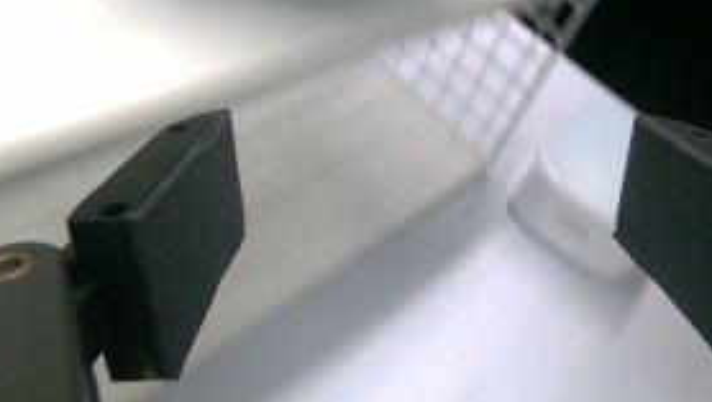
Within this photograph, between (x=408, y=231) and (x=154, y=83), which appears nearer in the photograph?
(x=154, y=83)

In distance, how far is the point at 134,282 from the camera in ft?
0.251

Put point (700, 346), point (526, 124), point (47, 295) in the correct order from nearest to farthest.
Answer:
point (47, 295) < point (700, 346) < point (526, 124)

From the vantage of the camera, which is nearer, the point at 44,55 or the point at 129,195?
the point at 129,195

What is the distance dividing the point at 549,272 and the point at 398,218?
12.6cm

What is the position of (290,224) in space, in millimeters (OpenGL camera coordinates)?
(-43, -15, -375)

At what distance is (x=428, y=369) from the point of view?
34.7cm

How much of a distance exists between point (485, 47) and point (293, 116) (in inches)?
10.13

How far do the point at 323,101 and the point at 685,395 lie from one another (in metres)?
0.343

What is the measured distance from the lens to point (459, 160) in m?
0.445

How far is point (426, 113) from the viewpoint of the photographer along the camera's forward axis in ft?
1.547

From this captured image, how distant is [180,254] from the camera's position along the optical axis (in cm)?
8.5

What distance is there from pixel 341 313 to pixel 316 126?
15.0 cm

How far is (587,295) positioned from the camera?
16.27 inches

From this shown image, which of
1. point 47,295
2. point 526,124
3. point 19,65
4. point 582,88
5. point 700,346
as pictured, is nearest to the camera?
point 47,295

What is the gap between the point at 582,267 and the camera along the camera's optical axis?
1.404ft

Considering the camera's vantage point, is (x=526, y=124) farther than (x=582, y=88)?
No

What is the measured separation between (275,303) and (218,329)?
3.6cm

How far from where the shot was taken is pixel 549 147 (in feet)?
1.330

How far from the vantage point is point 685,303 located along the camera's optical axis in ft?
0.295

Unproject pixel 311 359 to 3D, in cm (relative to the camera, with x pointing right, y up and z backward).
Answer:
(-2.5, -9.2, -33.5)

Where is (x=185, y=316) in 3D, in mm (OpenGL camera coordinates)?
(-26, -17, -88)

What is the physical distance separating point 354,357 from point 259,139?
0.170 m
